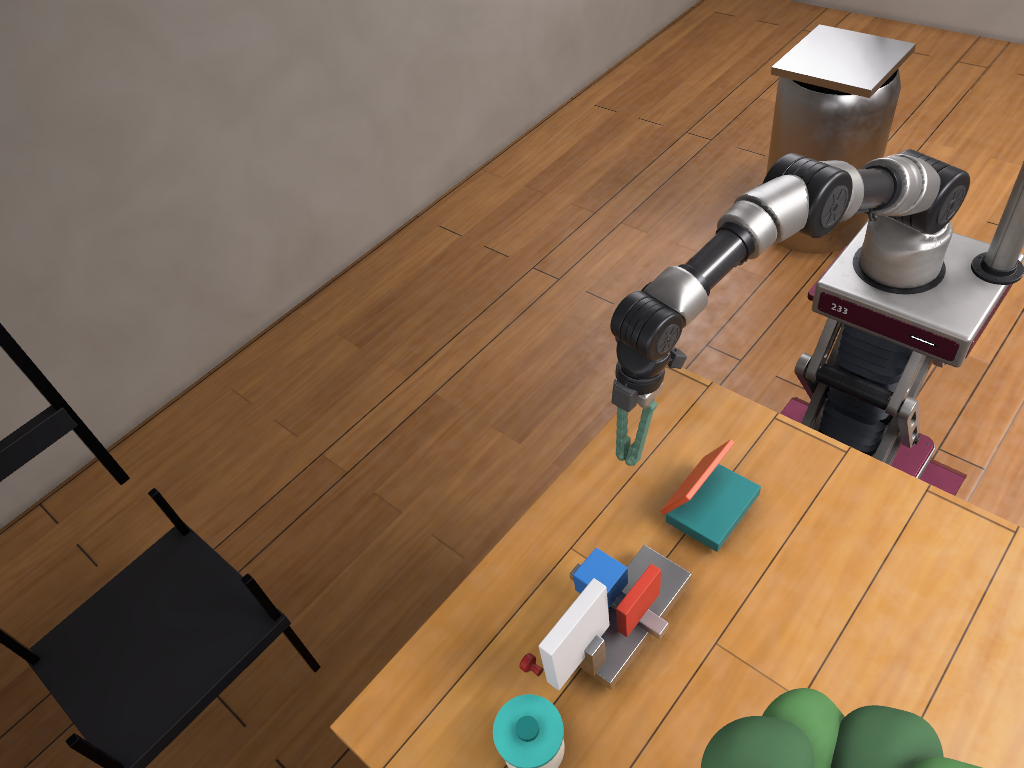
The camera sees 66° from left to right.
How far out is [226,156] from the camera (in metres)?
2.862

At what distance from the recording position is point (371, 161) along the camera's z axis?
3395 millimetres

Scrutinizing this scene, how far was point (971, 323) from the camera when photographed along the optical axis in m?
1.448

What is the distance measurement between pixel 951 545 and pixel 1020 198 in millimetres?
621

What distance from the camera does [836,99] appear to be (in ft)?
8.962

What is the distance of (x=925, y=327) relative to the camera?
57.79 inches

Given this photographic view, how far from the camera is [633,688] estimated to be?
46.81 inches

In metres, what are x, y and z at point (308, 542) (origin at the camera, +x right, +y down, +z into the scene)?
(-0.666, 0.518, 2.599)

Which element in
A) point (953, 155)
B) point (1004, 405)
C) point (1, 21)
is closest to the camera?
point (1, 21)

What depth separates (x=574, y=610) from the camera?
1.043 m

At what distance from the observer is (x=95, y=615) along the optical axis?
189.4 centimetres

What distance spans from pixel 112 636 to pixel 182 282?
1484 mm

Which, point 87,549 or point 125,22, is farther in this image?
point 87,549

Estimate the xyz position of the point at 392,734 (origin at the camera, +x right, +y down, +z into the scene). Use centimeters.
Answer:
(-17.9, 52.5, 118.9)

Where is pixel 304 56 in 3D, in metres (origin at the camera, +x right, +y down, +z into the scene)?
(-0.766, -1.209, 2.933)

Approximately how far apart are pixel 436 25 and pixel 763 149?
1.604 meters

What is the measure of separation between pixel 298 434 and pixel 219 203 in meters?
0.897

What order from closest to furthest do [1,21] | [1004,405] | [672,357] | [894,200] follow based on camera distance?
[672,357] → [894,200] → [1,21] → [1004,405]

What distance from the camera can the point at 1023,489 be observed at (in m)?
2.400

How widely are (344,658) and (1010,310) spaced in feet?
8.506

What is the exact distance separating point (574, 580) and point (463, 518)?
140.0 centimetres

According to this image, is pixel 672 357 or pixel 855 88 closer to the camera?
pixel 672 357

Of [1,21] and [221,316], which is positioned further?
[221,316]
